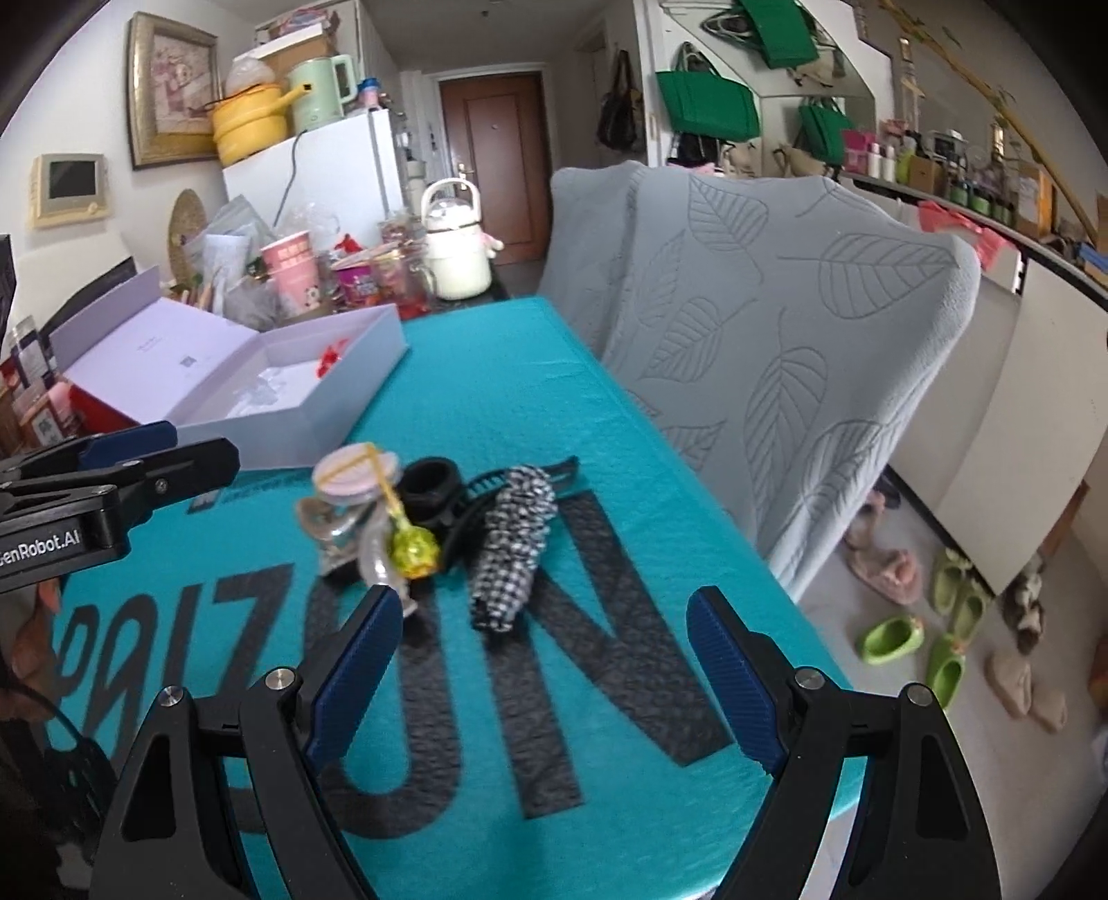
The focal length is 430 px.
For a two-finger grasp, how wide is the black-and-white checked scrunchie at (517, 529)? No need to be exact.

3 centimetres

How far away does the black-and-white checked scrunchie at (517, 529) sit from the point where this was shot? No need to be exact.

22 centimetres

